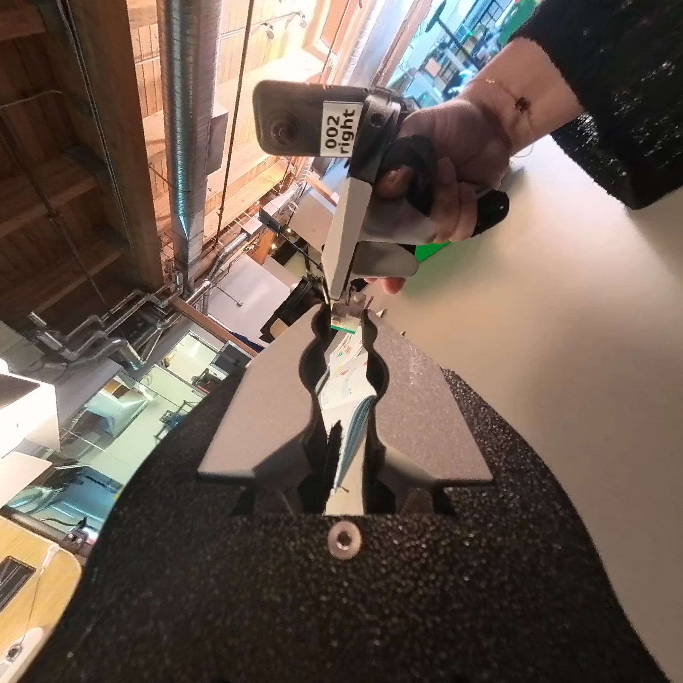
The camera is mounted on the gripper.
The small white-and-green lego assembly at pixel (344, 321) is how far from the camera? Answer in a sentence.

In this image, the depth of the small white-and-green lego assembly at pixel (344, 321) is roughly 0.15 m.

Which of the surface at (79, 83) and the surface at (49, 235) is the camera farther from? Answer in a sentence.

In terms of distance to the camera, between the surface at (79, 83) and the surface at (49, 235) the larger belongs to the surface at (49, 235).

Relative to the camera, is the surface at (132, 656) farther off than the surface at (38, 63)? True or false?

False.

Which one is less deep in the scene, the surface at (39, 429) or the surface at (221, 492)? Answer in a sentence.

Looking at the surface at (39, 429) and the surface at (221, 492), the camera sits closer to the surface at (221, 492).

